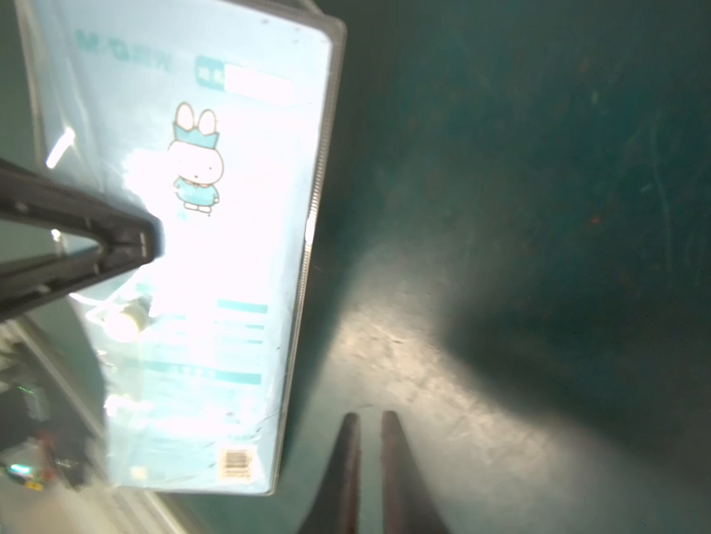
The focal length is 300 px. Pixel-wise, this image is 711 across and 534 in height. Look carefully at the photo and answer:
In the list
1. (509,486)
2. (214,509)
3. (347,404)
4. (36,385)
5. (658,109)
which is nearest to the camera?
(658,109)

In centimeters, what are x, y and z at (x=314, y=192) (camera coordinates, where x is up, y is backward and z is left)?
(2.6, -11.0, 1.5)

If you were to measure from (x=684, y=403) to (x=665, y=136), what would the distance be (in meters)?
0.08

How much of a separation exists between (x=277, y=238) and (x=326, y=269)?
1.70 inches

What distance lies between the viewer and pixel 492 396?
0.12 m

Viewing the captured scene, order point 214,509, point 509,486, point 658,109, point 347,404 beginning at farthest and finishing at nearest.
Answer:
point 214,509 > point 347,404 > point 509,486 > point 658,109

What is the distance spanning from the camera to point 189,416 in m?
0.14

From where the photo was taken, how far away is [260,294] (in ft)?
0.40

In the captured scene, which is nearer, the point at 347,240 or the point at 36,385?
the point at 347,240

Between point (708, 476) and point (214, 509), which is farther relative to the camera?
point (214, 509)

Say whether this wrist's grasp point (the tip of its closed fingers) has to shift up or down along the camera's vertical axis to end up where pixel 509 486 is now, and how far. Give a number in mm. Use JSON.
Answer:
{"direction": "down", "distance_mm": 32}

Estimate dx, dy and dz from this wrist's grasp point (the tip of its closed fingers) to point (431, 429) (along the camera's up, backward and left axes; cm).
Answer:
(-1.8, -3.7, -3.1)

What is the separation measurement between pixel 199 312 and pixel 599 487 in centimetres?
16.0

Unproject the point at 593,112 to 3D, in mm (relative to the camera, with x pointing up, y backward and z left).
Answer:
(48, -96, -79)

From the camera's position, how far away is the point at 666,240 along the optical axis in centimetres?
9.0

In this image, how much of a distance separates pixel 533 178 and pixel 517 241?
22mm

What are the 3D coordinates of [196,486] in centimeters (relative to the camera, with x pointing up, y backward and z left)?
(-10.6, -15.9, 8.3)

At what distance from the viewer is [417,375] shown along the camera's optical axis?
0.13 m

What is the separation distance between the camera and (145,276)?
0.12m

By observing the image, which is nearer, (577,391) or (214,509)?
(577,391)

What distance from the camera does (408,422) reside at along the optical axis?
0.14 metres

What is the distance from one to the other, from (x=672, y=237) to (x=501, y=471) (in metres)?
0.10

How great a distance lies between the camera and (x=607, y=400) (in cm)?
10.1

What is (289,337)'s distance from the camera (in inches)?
5.25

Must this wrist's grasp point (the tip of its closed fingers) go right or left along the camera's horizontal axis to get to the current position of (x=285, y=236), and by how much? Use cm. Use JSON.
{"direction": "left", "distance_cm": 2.9}

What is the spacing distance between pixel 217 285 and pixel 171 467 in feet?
0.33

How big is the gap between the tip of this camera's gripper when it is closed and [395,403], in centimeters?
4.9
